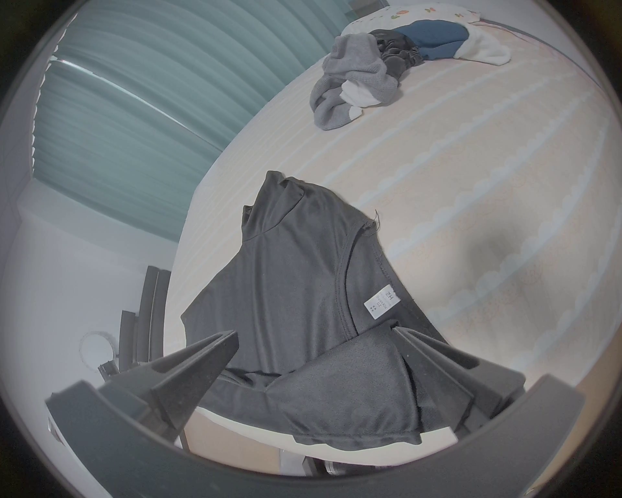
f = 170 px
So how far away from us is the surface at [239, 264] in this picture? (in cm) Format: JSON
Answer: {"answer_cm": 32.8}
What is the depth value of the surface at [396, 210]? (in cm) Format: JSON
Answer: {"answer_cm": 17.6}
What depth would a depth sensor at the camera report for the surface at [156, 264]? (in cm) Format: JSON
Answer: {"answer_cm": 184.7}
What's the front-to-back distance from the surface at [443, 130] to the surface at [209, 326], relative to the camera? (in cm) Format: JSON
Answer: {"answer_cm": 18.7}
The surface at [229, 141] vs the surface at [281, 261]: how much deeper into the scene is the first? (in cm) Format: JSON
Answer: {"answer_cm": 98.2}
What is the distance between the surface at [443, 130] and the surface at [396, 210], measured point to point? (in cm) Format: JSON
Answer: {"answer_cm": 14.1}
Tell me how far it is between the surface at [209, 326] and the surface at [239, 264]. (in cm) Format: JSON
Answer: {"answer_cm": 18.3}
